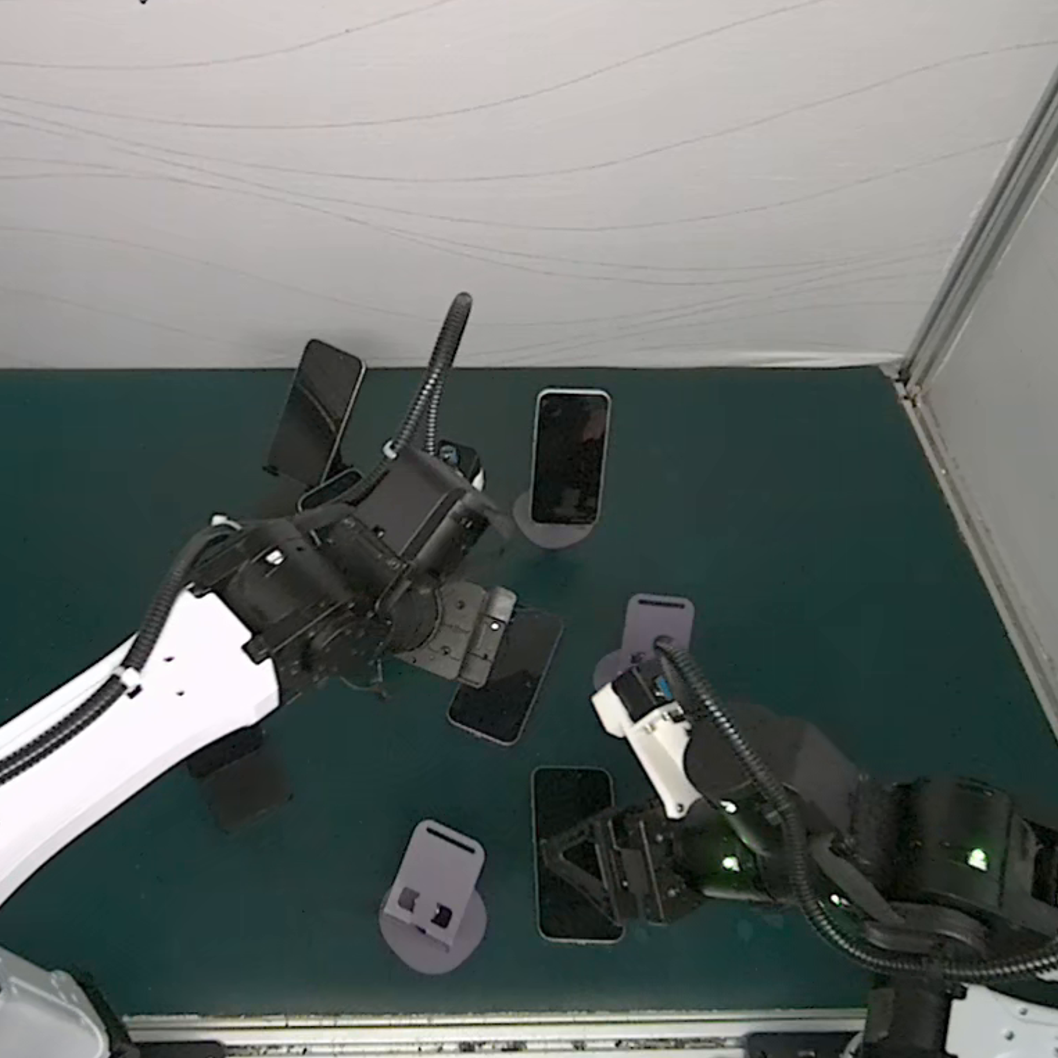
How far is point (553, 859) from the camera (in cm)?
67.2
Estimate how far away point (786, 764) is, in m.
0.504
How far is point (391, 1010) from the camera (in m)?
0.794
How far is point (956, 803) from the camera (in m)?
0.514
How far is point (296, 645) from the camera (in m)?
0.483
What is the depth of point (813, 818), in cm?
50.0
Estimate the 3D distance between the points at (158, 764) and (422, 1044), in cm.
45.7
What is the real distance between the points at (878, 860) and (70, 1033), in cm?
46.8
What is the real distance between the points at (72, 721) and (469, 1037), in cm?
51.3
